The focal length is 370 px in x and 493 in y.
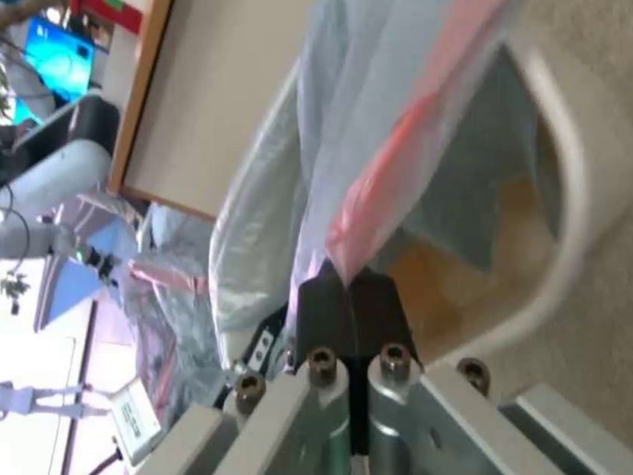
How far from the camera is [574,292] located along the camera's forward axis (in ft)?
1.390

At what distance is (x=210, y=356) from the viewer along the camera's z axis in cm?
84.9

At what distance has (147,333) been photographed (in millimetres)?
1035
